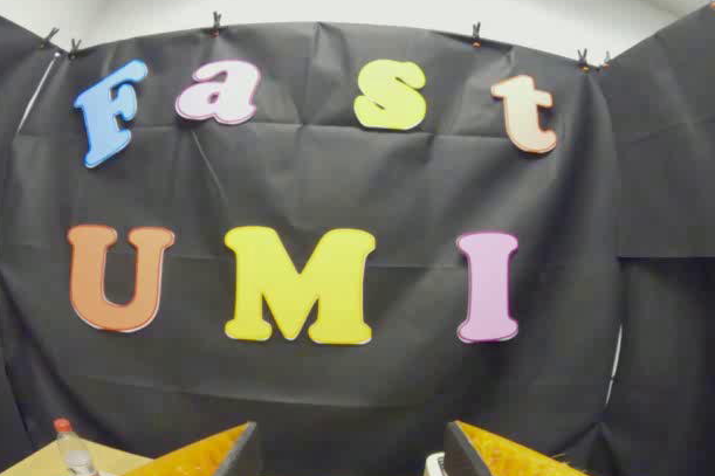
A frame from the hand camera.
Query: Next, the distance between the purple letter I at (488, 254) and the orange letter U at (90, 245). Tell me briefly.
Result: Somewhere around 1.022 meters.
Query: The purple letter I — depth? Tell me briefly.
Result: Approximately 0.864 meters.
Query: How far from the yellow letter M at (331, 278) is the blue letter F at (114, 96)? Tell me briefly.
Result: ~0.935 meters
